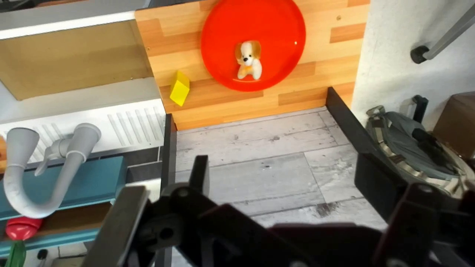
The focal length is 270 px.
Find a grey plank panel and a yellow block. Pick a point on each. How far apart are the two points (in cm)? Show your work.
Grey plank panel: pixel (267, 174), depth ≈ 46.2 cm
Yellow block: pixel (180, 89), depth ≈ 48.6 cm
Offset in the image plane ≈ 21.4 cm
Depth offset = 48.6 - 46.2 = 2.4 cm
Distance = √(offset in the image plane² + depth offset²) = √(21.4² + 2.4²) = 21.5 cm
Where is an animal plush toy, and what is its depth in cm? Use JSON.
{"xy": [249, 61], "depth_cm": 45.2}
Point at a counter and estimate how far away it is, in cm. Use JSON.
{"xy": [219, 102], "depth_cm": 54.9}
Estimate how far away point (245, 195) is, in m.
0.43
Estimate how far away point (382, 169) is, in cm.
13.8
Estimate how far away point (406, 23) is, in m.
1.04
